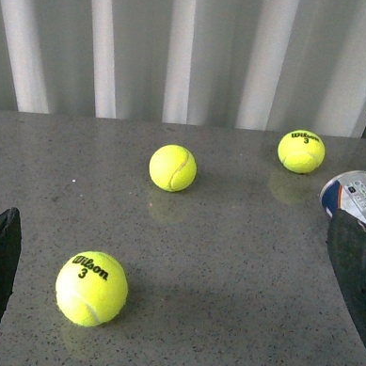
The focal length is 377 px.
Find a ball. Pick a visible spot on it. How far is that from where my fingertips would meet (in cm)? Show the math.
Where the fingertips would meet: at (169, 225), depth ≈ 10.2 cm
Ball: at (91, 288), depth ≈ 33.0 cm
Ahead = object depth − fingertip depth = 33.0 − 10.2 = 22.8 cm
Right of the fingertips ≈ -4.9 cm
Down from the fingertips ≈ 10.4 cm
Distance = √(ahead² + right² + down²) = √(22.8² + (-4.9)² + 10.4²) = 25.5 cm
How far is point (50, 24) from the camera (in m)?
0.646
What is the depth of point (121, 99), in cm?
71.0
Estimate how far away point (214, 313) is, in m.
0.379
